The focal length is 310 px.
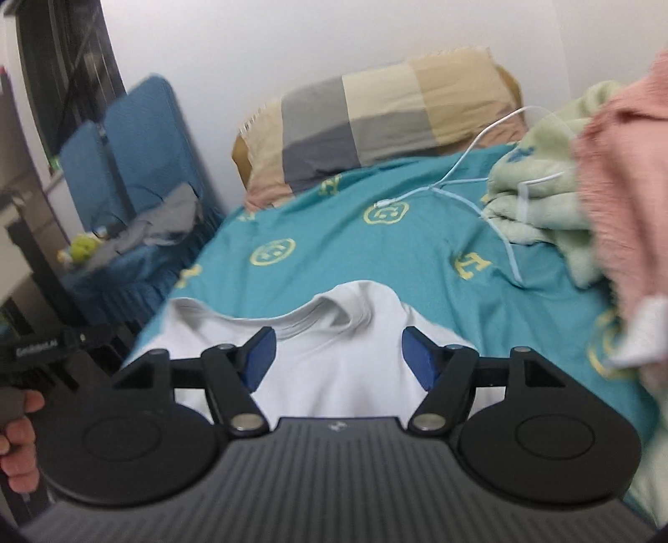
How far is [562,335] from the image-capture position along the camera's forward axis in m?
0.22

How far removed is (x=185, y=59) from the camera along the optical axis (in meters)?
0.80

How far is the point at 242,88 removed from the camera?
850 mm

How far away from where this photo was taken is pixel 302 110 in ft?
2.27

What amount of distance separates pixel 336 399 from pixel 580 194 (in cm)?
27.8

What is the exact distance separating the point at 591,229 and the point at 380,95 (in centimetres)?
56.0

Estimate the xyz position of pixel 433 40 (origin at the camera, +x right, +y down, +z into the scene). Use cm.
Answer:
(26.8, -63.2, 70.4)

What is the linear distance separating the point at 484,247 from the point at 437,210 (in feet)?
0.37

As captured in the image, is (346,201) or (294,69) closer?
(346,201)

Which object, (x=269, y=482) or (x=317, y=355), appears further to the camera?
(x=317, y=355)

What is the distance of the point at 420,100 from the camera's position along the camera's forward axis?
611 millimetres

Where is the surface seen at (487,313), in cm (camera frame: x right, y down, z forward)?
(12.8, 4.6, 24.7)

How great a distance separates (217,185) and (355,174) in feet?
2.19

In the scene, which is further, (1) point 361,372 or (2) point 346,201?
(2) point 346,201

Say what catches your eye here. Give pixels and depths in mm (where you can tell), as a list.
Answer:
- green blanket (539, 196): 329 mm
- white cable (472, 180)
- pink cloth (626, 201)

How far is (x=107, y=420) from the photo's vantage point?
4.6 centimetres

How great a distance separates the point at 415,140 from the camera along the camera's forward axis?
60.3 centimetres

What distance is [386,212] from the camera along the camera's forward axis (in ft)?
1.55
